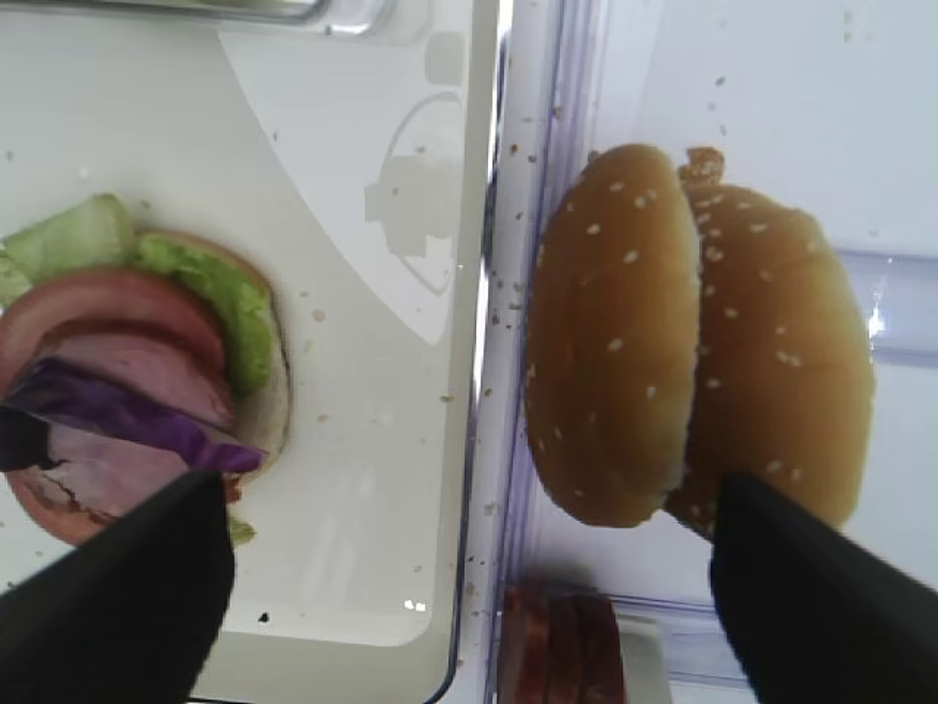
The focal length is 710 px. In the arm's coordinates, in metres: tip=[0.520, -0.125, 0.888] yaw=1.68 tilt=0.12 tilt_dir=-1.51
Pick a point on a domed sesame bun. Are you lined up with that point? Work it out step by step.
Domed sesame bun: pixel (613, 311)
Where the gripper would land: (512, 300)
Gap right in the image ≈ 0.023 m
Gap up in the image ≈ 0.028 m
Image right, in the arm's axes = (cos(yaw), sin(yaw)) = (cos(1.68), sin(1.68)) = (-0.109, 0.994)
Image up, in the arm's axes = (-sin(yaw), cos(yaw)) = (-0.994, -0.109)
Move = gap right * image right + gap up * image up = 0.023 * (-0.109, 0.994) + 0.028 * (-0.994, -0.109) = (-0.030, 0.020) m
New position = tip + move = (0.520, -0.125) + (-0.030, 0.020) = (0.490, -0.105) m
Length of the move = sqrt((-0.030)^2 + 0.020^2) = 0.036 m
Lined up (within 0.02 m)? 0.036 >= 0.02, so no
